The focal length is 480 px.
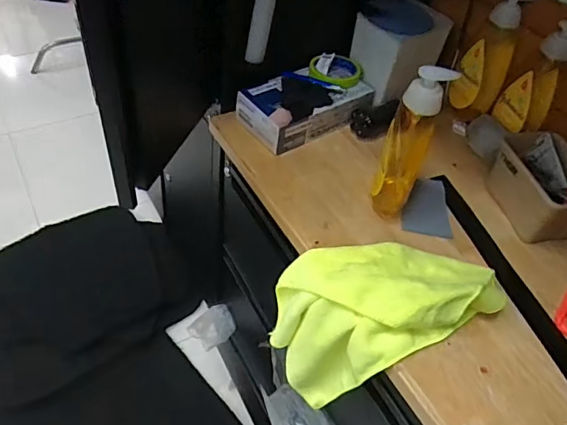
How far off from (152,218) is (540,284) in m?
1.25

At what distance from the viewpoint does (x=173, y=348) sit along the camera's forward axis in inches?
54.54

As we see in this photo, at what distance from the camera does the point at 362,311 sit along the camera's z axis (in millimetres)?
605

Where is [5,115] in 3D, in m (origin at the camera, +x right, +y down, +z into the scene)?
(-1.231, -0.428, 2.084)

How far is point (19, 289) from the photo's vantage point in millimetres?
1420

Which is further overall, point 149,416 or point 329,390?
point 149,416

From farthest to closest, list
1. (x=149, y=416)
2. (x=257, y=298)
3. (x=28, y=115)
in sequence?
(x=28, y=115)
(x=149, y=416)
(x=257, y=298)

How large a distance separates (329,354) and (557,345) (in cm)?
29.6

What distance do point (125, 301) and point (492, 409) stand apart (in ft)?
3.75

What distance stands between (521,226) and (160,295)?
3.498ft

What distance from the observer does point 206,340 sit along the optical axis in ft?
3.66

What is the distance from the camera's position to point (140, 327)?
1407 mm

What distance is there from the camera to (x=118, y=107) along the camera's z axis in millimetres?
578

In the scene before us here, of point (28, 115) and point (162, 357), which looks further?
point (28, 115)

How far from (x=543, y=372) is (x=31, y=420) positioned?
1203mm

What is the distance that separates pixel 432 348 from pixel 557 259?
276mm

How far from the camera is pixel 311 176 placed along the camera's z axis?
2.611ft

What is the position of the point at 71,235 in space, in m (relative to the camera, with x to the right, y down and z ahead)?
(-0.693, 0.076, 1.544)

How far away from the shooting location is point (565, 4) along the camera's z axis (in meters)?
0.76

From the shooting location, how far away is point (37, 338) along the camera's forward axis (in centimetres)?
134.7

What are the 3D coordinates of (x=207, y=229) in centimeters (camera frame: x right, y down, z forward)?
(-23.7, 5.3, 146.8)

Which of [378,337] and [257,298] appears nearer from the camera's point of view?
[378,337]

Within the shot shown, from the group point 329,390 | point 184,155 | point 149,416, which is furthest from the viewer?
point 184,155
